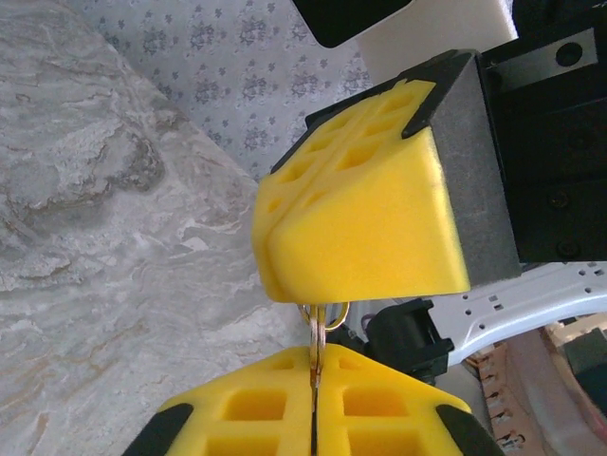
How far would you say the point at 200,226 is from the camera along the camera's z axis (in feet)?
1.511

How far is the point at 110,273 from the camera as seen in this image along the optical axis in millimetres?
334

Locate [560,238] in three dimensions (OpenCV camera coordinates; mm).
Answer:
(60, 3, 85)

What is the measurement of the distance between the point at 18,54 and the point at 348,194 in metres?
0.516

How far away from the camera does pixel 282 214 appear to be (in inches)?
2.70

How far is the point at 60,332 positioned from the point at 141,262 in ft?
0.336

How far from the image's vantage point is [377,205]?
0.060m

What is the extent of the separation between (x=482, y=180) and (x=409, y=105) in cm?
2.1

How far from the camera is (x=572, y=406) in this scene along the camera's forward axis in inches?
23.30

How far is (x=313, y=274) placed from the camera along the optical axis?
6.4cm

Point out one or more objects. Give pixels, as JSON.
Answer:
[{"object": "key", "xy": [318, 332]}]

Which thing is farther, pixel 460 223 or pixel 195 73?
pixel 195 73

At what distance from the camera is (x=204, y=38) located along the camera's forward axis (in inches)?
23.33

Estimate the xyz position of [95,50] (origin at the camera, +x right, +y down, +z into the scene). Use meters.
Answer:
(-0.293, -0.251, 0.523)

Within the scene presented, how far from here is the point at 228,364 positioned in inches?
14.43

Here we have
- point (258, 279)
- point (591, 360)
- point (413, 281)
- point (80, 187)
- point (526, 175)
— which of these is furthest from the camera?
point (591, 360)

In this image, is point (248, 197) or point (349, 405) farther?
point (248, 197)

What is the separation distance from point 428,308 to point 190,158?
14.78 inches
